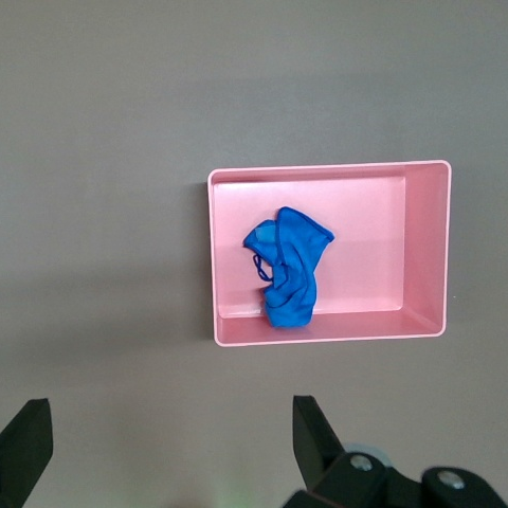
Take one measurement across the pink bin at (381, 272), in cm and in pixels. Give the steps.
Real size: about 33.2 cm
Edges: (212, 258), (447, 248)
Apparent size = sqrt((447 - 212)^2 + (258 - 248)^2) = 235 px
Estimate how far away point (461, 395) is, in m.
0.68
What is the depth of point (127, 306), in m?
0.66
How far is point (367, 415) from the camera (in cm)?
68.7
